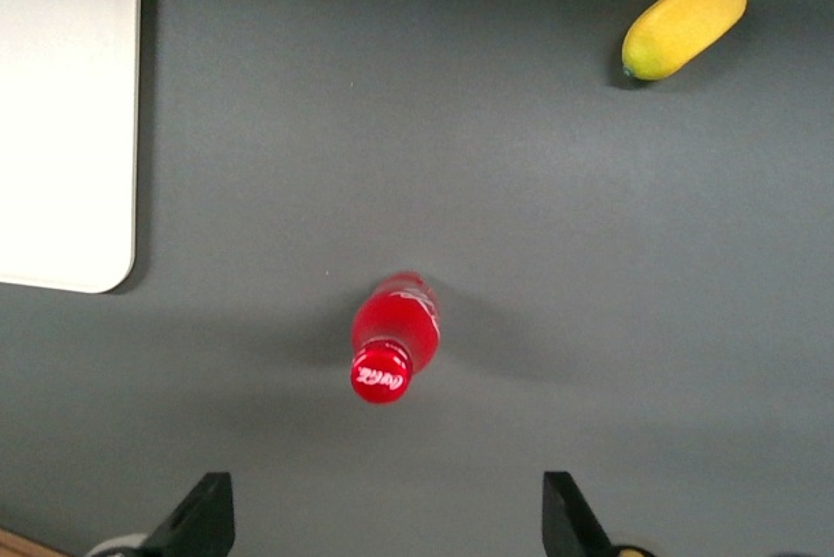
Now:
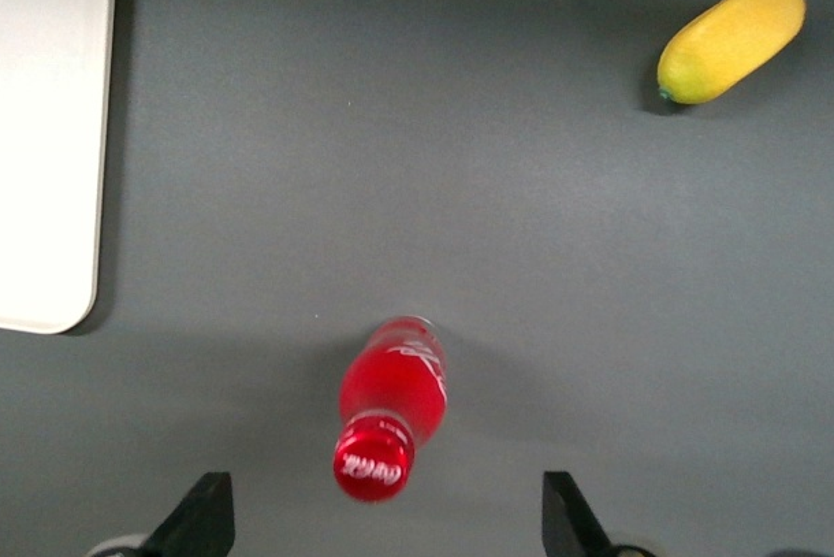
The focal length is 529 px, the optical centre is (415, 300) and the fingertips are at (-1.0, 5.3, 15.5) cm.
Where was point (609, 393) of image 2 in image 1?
[585, 335]
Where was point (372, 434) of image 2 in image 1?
[379, 352]
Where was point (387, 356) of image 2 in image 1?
[390, 298]
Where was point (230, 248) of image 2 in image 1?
[250, 215]
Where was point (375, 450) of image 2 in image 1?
[382, 364]
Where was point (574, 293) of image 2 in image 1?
[552, 248]
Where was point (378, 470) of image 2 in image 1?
[384, 378]
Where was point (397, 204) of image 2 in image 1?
[395, 173]
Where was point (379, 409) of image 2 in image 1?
[384, 336]
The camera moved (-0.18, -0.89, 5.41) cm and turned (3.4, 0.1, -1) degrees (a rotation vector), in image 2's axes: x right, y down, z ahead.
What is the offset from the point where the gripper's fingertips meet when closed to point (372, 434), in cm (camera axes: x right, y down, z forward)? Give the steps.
In image 1: (379, 352)
Lens distortion: small
Without the rotation = (379, 352) rotated by (-3.4, -0.1, 1) degrees = (377, 383)
Disparity in y = 383 − 434 = -51 px
Pixels from centre = 383 − 300 = 83 px
Depth = (focal length × move down − pixels from centre × move ahead) / disparity = (529 × (-0.89) − 83 × 5.41) / (-51) = (-470.81 − 449.03) / (-51) = -919.84 / (-51) = 18.0 cm
Right of the camera = (x − centre x) × depth / focal length = (372 − 415) × 18.0 / 529 = -1.5 cm
Down from the camera = (y − centre y) × depth / focal length = (434 − 300) × 18.0 / 529 = 4.6 cm
Offset = (right, down, depth) − fingertips = (-1.5, 4.6, 18.0) − (-1.0, 5.3, 15.5) = (-0.5, -0.7, 2.5) cm
If I closed now, would that point be between the fingertips? no
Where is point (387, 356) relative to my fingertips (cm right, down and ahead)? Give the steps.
In image 1: (390, 298)
Lens distortion: small
Without the rotation = (390, 298) rotated by (-3.4, -0.1, 1) degrees = (389, 329)
Disparity in y = 329 − 356 = -27 px
Pixels from centre = 329 − 300 = 29 px
Depth = (focal length × move down − pixels from centre × move ahead) / disparity = (529 × (-0.89) − 29 × 5.41) / (-27) = (-470.81 − 156.89) / (-27) = -627.7 / (-27) = 23.2 cm
Right of the camera = (x − centre x) × depth / focal length = (387 − 415) × 23.2 / 529 = -1.2 cm
Down from the camera = (y − centre y) × depth / focal length = (356 − 300) × 23.2 / 529 = 2.5 cm
Offset = (right, down, depth) − fingertips = (-1.2, 2.5, 23.2) − (-1.0, 5.3, 15.5) = (-0.2, -2.8, 7.7) cm
If I closed now, would that point be between the fingertips? no
